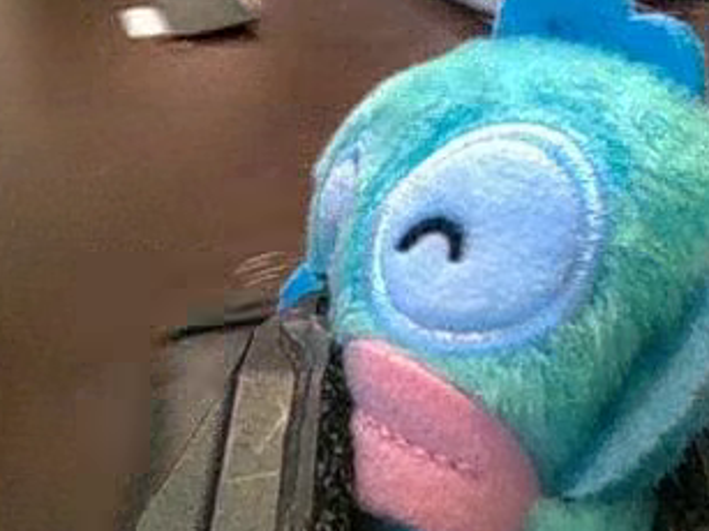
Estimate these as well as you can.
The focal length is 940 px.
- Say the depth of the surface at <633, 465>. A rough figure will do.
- Approximately 0.07 m.
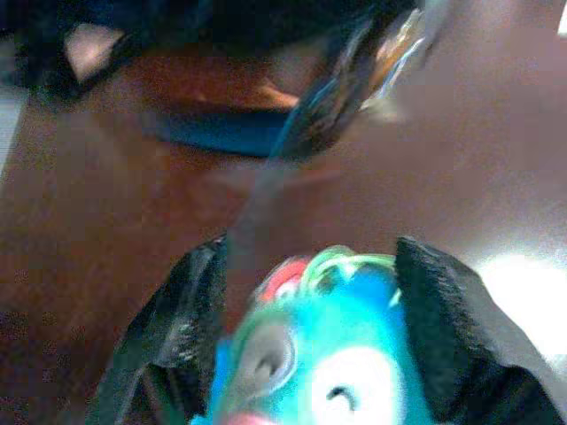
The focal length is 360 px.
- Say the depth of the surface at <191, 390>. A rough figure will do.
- Approximately 0.07 m.
